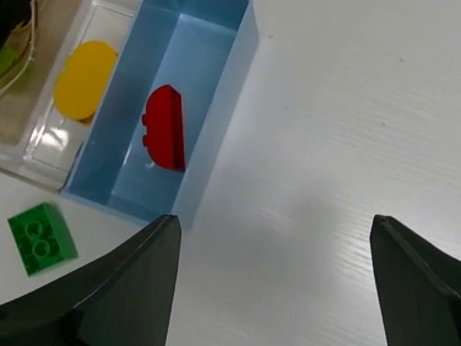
Query: Would pushing the loose green brick at 43,237 toward the gripper mean moving it leftward in the camera's view? Format: JSON
Result: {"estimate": "no"}
Query: Which way should the camera pan to push the loose green brick at 43,237 out of the frame as quickly as possible: right or left? Format: JSON
Result: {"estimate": "right"}
